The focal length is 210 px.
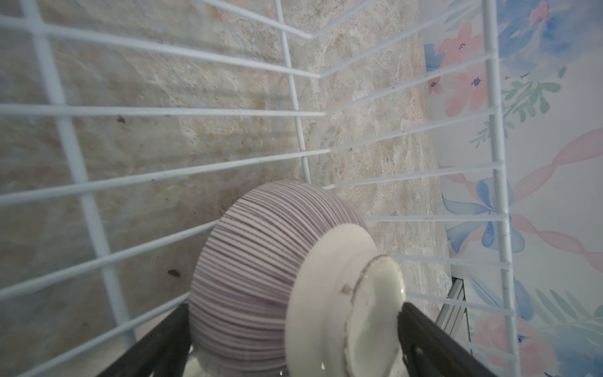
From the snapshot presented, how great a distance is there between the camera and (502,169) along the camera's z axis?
106mm

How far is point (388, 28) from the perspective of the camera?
0.922 feet

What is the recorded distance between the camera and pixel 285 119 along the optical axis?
6.45 inches

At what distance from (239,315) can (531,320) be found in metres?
0.620

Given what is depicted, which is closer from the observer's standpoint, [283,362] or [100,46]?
[283,362]

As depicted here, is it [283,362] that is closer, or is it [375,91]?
[283,362]

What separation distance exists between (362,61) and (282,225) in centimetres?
22.8

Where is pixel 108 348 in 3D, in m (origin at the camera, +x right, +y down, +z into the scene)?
(-0.085, 0.065, 0.095)

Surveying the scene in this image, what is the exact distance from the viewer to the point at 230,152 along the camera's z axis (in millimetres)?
134

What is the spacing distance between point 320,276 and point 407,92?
1.093 ft

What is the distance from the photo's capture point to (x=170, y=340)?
75 millimetres

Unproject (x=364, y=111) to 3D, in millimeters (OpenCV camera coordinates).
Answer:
(76, -86, 237)

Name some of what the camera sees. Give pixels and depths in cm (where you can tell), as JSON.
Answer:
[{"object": "striped bowl", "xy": [254, 261], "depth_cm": 8.2}, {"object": "dish rack", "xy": [82, 186]}]

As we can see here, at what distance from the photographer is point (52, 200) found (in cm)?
8.5

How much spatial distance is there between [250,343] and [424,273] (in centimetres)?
35.4

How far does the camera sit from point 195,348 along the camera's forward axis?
85 millimetres

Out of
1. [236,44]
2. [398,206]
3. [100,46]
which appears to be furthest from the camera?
[398,206]

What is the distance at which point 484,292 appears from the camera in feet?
1.516
